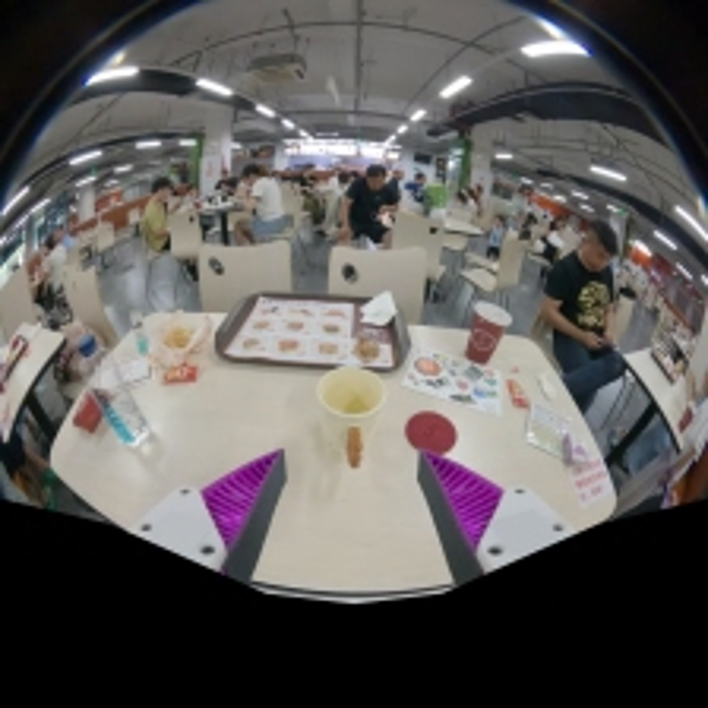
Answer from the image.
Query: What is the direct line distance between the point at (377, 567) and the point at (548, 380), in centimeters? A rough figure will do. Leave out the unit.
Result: 58
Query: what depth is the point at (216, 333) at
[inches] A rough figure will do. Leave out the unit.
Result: 22
